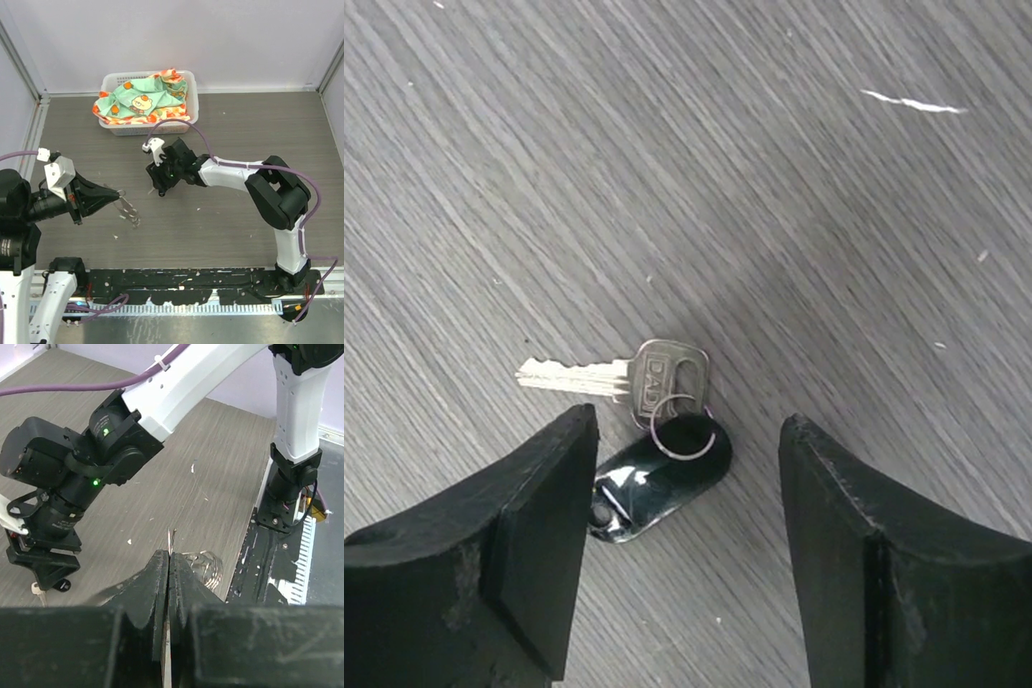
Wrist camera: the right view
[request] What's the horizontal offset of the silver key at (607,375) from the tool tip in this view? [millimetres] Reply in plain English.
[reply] With respect to the gripper tips, the lateral displacement of the silver key at (607,375) is 22 millimetres left.
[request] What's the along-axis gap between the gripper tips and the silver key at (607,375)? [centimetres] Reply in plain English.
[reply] Depth-wise, along the approach, the silver key at (607,375) lies in front of the fingers by 2.2 centimetres.
